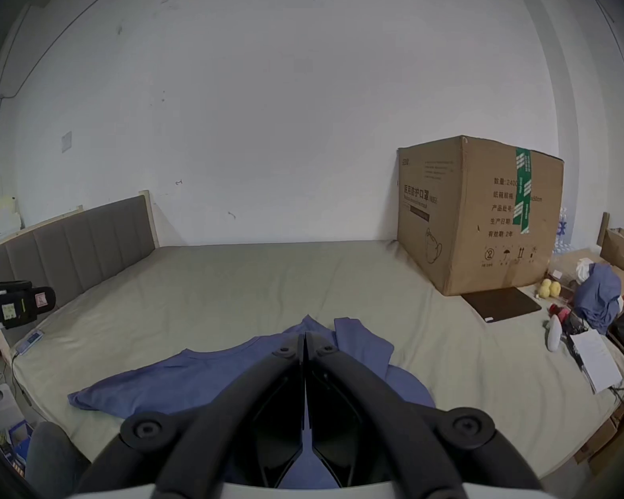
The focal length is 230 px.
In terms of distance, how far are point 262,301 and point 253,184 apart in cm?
71.5

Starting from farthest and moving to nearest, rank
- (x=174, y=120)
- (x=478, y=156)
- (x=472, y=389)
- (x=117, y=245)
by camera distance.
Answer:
(x=174, y=120), (x=117, y=245), (x=478, y=156), (x=472, y=389)

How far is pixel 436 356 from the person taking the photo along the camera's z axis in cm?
42.6

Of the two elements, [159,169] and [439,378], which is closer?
[439,378]

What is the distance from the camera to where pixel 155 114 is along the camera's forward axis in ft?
3.314

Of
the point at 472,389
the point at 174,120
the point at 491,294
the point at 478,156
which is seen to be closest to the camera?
the point at 472,389

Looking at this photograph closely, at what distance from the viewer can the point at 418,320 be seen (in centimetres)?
55.8

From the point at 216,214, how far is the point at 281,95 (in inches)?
29.59

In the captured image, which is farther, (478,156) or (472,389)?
(478,156)

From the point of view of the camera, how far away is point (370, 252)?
1044 millimetres

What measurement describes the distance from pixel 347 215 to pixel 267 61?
3.174ft

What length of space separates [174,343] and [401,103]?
139.0cm

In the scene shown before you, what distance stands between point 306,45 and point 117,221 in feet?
4.581

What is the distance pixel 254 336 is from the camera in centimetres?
53.8

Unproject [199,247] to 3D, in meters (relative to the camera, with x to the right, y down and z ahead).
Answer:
(-0.665, -0.005, 1.230)

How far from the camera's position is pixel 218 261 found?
3.338ft

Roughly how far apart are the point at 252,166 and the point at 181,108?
0.597 m

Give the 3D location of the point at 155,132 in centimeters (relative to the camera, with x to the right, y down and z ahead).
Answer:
(-97.1, -71.6, 105.0)

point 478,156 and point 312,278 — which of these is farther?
point 312,278

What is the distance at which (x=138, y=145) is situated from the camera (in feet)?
3.525

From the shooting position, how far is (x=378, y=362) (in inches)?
17.15

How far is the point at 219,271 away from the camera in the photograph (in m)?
0.911

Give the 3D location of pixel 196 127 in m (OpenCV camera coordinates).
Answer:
(-0.655, -0.686, 1.052)
